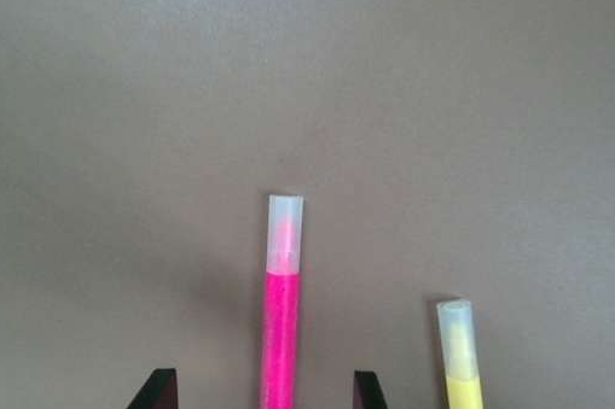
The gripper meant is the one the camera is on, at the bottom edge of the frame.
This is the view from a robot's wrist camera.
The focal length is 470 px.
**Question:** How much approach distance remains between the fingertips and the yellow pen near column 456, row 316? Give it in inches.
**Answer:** 2.0 inches

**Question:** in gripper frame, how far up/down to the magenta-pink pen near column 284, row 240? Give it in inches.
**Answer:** 1.9 inches up

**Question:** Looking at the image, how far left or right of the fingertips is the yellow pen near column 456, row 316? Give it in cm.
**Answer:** 8.3 centimetres to the right

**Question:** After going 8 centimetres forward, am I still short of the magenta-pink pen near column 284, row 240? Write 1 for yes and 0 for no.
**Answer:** 0

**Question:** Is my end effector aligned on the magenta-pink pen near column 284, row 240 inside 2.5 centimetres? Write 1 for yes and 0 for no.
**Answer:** 0

